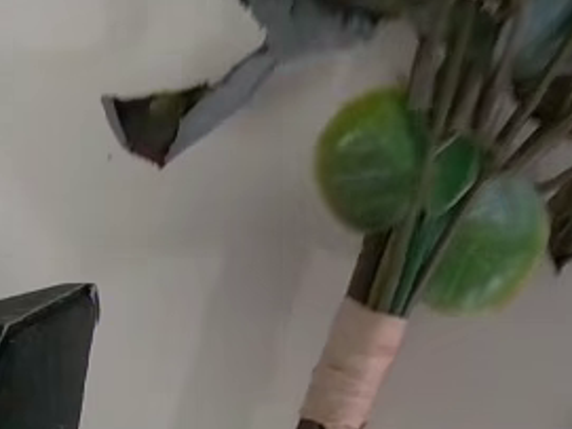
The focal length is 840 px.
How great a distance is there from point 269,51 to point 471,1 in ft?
0.14

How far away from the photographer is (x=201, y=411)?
0.573 ft

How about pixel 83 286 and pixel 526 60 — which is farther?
pixel 526 60

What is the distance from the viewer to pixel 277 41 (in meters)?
0.17

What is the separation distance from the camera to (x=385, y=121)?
163 mm

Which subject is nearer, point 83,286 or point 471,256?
point 83,286

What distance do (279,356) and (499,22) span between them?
8.1 centimetres

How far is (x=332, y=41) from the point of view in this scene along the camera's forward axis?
0.18 m

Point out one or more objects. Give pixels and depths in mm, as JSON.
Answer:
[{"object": "pink-and-cream bouquet", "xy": [494, 34], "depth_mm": 156}]

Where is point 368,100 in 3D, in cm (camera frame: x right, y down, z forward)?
(1.6, -2.3, 16.8)

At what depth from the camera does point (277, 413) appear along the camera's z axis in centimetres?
17.6

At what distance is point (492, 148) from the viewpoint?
16.0 cm

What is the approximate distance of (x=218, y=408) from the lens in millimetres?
175

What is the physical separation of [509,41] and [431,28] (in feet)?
0.05

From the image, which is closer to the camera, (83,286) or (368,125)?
(83,286)

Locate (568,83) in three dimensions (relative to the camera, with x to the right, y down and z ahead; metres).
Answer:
(0.055, -0.025, 0.163)

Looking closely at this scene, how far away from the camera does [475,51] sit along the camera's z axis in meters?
0.16

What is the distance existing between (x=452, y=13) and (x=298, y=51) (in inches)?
1.28
